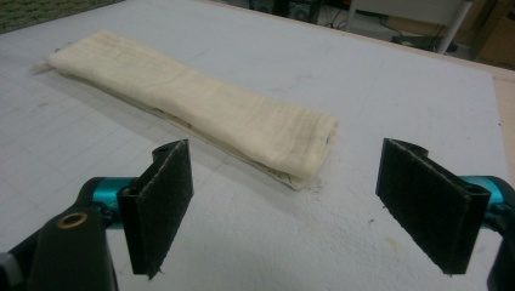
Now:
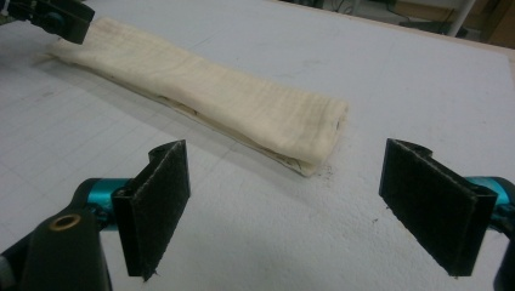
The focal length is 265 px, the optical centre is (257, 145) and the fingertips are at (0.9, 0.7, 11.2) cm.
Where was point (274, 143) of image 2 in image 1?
[266, 157]
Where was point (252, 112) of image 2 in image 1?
[244, 126]
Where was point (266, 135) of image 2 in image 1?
[258, 149]
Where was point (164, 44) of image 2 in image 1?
[160, 57]
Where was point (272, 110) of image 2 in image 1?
[264, 125]
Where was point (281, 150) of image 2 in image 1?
[272, 164]
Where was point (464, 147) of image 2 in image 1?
[449, 162]
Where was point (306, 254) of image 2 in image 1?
[295, 266]
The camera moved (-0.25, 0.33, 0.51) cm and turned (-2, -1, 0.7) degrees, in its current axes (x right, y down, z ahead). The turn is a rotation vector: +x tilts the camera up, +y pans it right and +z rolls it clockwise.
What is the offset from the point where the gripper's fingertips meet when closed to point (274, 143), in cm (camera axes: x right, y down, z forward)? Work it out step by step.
Match in image 1: (266, 157)
Lens distortion: small
With the camera's turn undone = (266, 157) rotated by (2, 1, -0.7) degrees = (271, 148)
Parallax in y = 148 - 143 = 5 px, too small to triangulate
Depth by eye ≈ 17.7 cm
Right of the camera = (x - centre x) × depth / focal length = (274 - 257) × 17.7 / 265 = 1.1 cm
Down from the camera = (y - centre y) × depth / focal length = (143 - 145) × 17.7 / 265 = -0.1 cm
Offset = (right, down, depth) - fingertips = (1.1, -0.1, 17.7) - (0.9, 0.7, 11.2) = (0.2, -0.8, 6.5) cm
Would closing now pinch that exact spot? no
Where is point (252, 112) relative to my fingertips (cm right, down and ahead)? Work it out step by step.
Match in image 1: (244, 126)
Lens distortion: small
With the camera's turn undone = (244, 126) rotated by (2, 1, -0.7) degrees = (248, 117)
Parallax in y = 117 - 112 = 5 px, too small to triangulate
Depth by eye ≈ 19.8 cm
Right of the camera = (x - centre x) × depth / focal length = (252 - 257) × 19.8 / 265 = -0.4 cm
Down from the camera = (y - centre y) × depth / focal length = (112 - 145) × 19.8 / 265 = -2.5 cm
Offset = (right, down, depth) - fingertips = (-0.4, -2.5, 19.8) - (0.9, 0.7, 11.2) = (-1.3, -3.2, 8.6) cm
Would closing now pinch that exact spot? no
